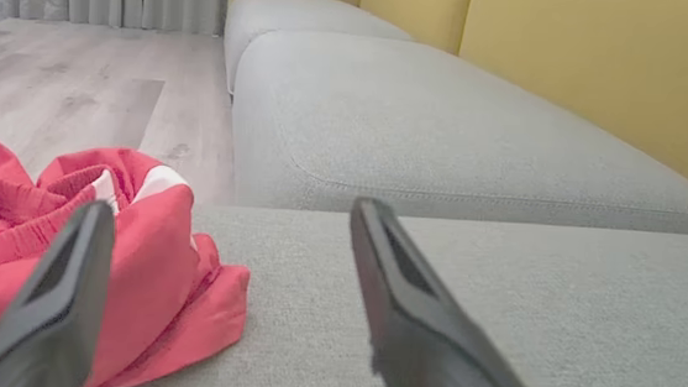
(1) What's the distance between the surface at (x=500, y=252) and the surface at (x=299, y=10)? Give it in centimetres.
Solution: Roughly 181.5 centimetres
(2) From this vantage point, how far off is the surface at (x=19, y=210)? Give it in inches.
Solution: Roughly 10.4 inches
